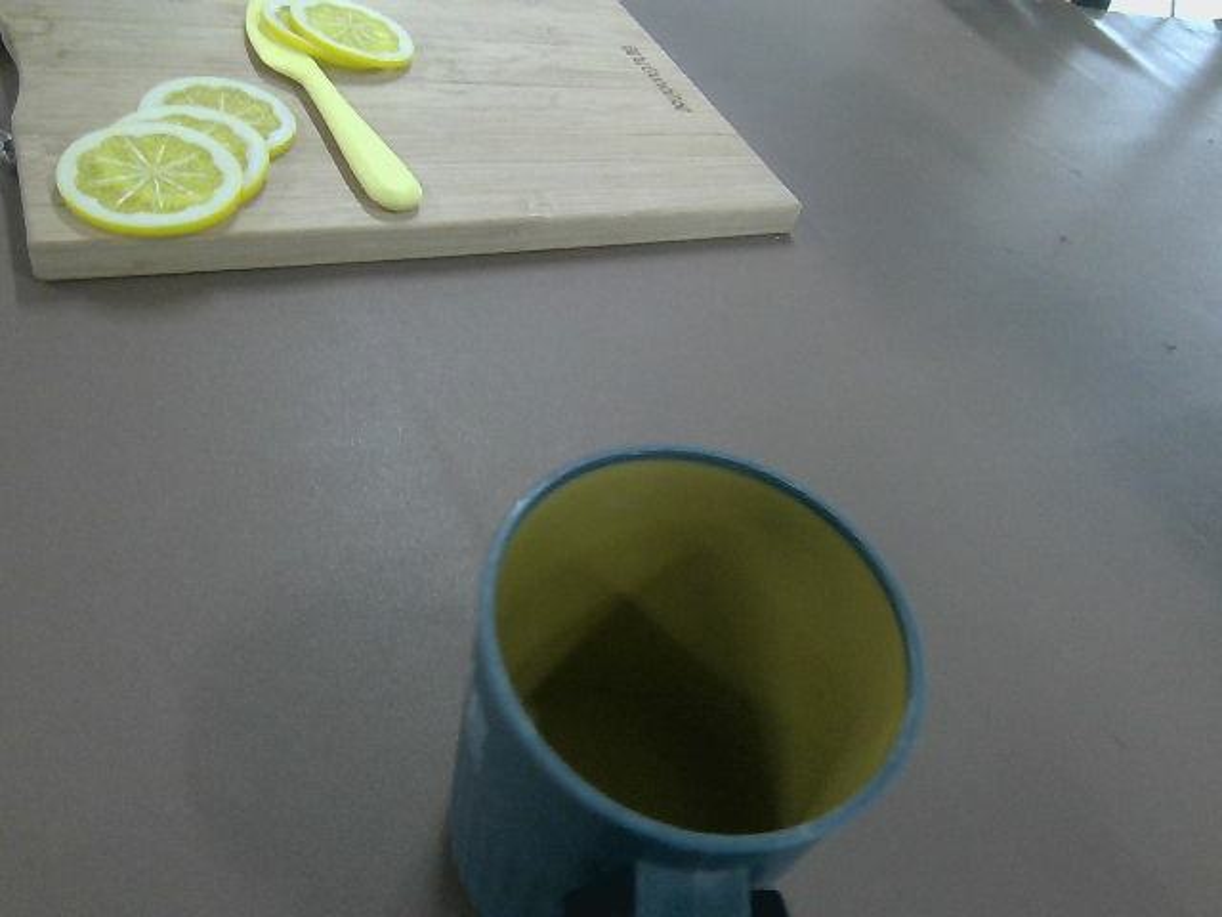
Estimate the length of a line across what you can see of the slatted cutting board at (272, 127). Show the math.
Physical span ~ 32.5 cm
Endpoints: (16, 140), (712, 106)
Span in pixels = sqrt((712 - 16)**2 + (140 - 106)**2) = 697 px
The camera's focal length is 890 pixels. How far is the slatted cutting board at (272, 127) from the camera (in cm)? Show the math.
Distance = focal length * physical span / span in pixels = 890 * 32.5 / 697 = 41.5 cm
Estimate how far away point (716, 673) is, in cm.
21.4
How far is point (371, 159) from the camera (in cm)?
35.3
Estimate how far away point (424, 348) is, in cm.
32.6
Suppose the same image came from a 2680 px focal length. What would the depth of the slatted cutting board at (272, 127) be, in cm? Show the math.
Distance = focal length * physical span / span in pixels = 2680 * 32.5 / 697 = 125.0 cm
